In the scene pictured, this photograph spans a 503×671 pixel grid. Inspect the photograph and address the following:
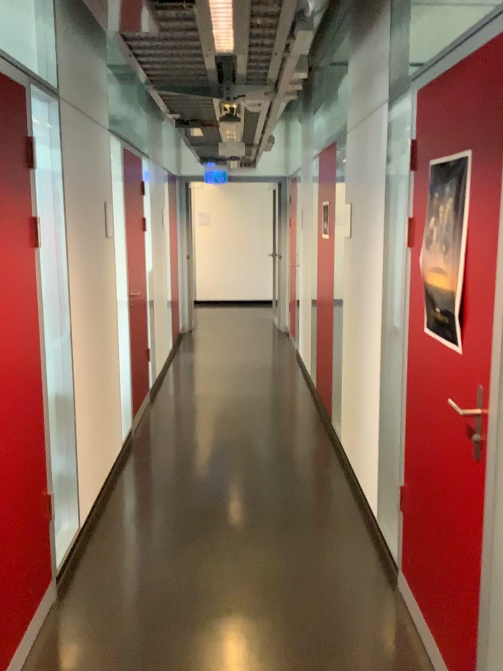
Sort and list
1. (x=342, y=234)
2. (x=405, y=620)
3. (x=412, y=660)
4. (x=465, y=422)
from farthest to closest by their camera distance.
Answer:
(x=342, y=234) > (x=405, y=620) > (x=412, y=660) > (x=465, y=422)

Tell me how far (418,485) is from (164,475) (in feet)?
6.97

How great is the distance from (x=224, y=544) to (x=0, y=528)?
1387 millimetres

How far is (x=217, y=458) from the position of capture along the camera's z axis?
4.69m

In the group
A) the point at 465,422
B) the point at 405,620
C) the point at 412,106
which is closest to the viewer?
the point at 465,422

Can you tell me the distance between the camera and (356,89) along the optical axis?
3881 mm

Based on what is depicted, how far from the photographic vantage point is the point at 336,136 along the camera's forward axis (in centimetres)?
480

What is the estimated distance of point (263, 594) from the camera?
3.00 metres

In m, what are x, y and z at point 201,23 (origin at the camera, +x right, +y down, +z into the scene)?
(-0.18, -1.10, 2.44)

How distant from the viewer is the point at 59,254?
3029 mm

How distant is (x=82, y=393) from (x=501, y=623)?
90.8 inches

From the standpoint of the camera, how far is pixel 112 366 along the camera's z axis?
170 inches

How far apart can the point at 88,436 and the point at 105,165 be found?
1567mm

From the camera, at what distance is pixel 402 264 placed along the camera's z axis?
10.0 feet

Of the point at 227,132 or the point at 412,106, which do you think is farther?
the point at 227,132

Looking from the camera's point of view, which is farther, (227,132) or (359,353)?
(227,132)

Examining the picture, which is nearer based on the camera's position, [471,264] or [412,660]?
[471,264]

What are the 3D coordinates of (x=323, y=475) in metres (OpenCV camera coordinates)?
(0.45, 0.87, 4.30)

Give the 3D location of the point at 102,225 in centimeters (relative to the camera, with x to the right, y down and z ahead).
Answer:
(-85, -63, 398)

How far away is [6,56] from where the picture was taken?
2.38 metres

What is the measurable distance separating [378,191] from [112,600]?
7.33 feet

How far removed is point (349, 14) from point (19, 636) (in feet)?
12.6

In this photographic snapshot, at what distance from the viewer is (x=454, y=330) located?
2.17 meters
